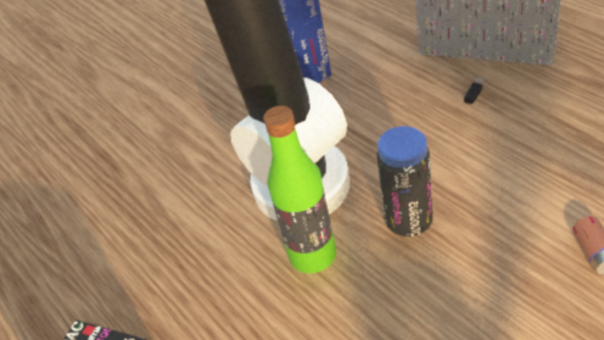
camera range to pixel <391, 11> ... 119.2 cm.
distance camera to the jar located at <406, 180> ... 76.8 cm.
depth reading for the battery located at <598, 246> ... 75.4 cm.
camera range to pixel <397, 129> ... 78.0 cm.
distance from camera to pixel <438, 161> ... 92.6 cm.
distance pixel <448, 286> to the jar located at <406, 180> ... 13.5 cm.
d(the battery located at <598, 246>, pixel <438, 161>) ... 24.5 cm.
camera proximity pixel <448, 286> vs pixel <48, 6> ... Pixel <448, 286>.
